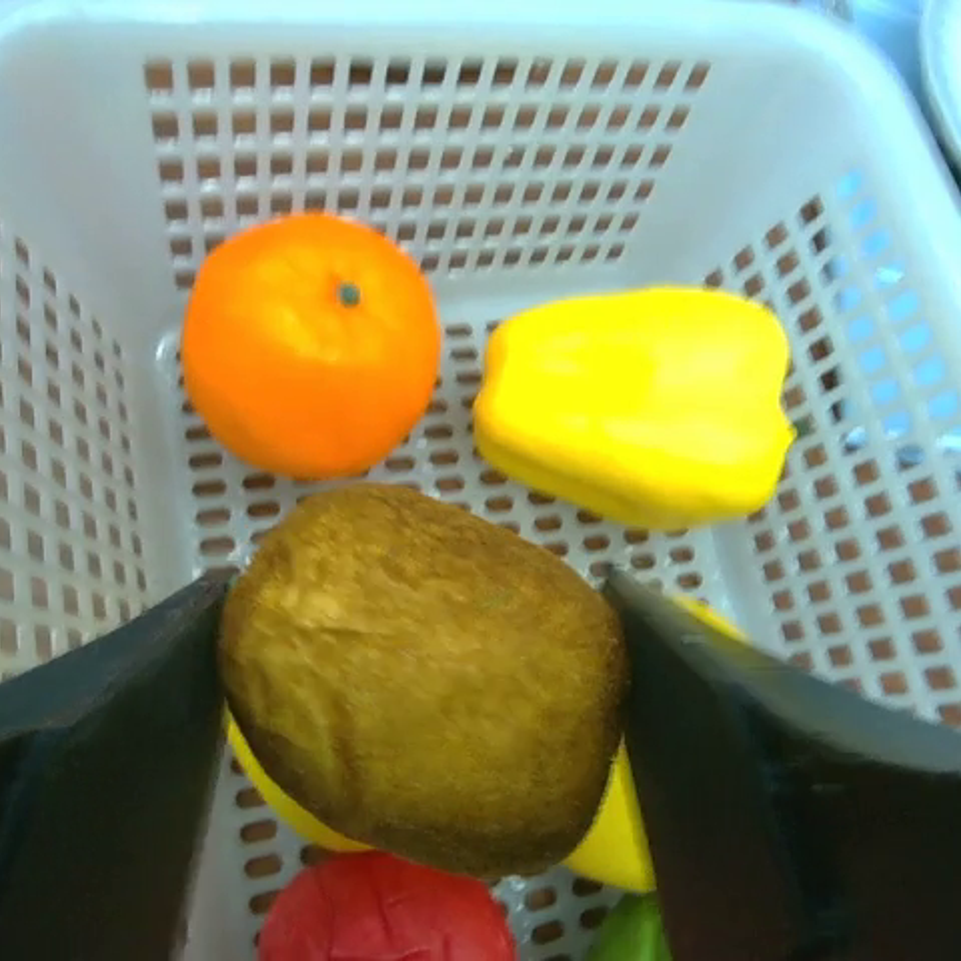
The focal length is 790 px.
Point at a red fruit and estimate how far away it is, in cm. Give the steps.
Location: (379, 919)
Edge pixels: (273, 906), (501, 906)
Size in the image = 501 - 273 = 228 px
True size: about 5.7 cm
Depth = focal length * true size / size in the image = 790 * 5.7 / 228 = 19.8 cm
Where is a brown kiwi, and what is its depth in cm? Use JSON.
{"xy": [419, 671], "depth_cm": 10.7}
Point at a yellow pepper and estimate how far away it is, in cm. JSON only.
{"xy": [633, 401], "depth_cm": 22.8}
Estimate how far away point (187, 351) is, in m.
0.215
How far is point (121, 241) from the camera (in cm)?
22.9
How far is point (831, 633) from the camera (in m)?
0.251
